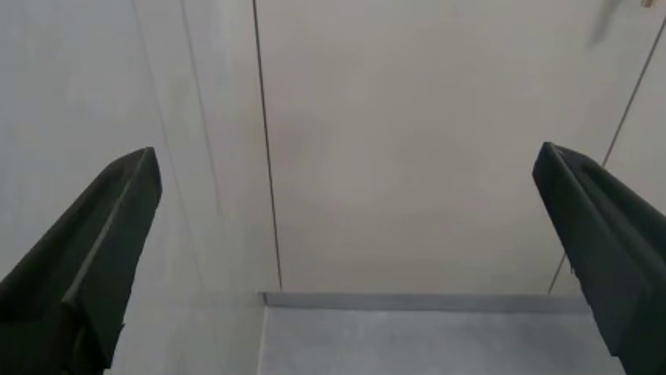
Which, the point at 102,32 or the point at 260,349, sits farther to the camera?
the point at 260,349

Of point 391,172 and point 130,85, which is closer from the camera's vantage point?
point 130,85

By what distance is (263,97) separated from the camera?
52.4cm

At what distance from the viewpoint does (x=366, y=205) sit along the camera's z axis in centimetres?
62.9

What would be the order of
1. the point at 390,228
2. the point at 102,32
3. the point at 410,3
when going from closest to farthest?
the point at 102,32 → the point at 410,3 → the point at 390,228

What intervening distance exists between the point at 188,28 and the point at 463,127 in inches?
12.82

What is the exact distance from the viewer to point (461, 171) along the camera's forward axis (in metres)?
0.601

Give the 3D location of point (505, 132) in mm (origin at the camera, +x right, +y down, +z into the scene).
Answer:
(189, -62, 568)

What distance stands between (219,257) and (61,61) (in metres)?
0.303

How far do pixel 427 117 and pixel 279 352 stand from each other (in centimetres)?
43.1

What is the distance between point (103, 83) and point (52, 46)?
1.66 inches

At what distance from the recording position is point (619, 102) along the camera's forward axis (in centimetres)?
55.1

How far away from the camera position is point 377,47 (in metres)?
0.495

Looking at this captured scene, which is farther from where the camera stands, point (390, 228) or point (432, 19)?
point (390, 228)

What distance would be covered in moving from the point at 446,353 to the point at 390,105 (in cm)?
43.2

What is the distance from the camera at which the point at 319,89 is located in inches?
20.57

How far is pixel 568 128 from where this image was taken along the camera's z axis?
569 millimetres

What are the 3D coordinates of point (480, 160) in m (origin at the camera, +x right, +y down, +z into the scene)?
(0.168, -0.032, 0.592)

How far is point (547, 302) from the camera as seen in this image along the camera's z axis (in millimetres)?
828

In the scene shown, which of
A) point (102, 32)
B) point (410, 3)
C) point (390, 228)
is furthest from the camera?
point (390, 228)

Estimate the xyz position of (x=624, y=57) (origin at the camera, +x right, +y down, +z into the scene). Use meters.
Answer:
(0.291, -0.131, 0.517)

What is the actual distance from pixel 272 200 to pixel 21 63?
0.455 m

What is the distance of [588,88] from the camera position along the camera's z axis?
53.8 centimetres
